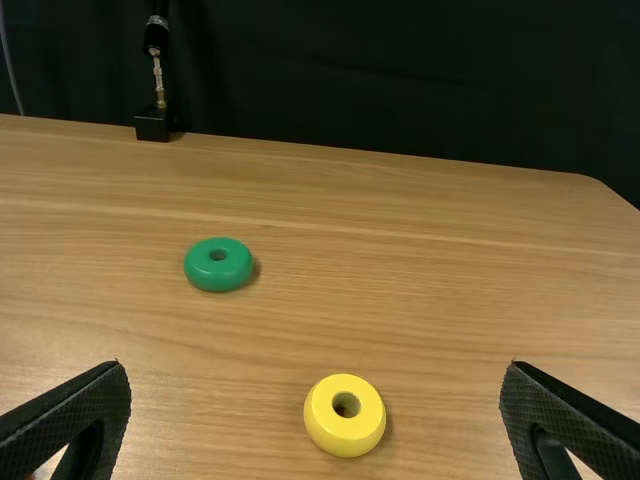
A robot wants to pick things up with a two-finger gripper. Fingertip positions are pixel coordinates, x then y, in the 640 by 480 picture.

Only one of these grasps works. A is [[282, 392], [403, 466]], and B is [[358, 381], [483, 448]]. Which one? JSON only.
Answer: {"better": "A", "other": "slips"}

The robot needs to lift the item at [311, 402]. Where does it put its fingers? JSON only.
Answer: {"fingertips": [[287, 403], [399, 441]]}

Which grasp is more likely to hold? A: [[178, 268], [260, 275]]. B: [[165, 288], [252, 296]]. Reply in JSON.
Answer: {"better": "A", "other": "slips"}

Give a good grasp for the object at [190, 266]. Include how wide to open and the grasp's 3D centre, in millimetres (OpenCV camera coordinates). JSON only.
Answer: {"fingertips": [[172, 273], [265, 267]], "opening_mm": 79, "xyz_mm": [-81, 25, 336]}

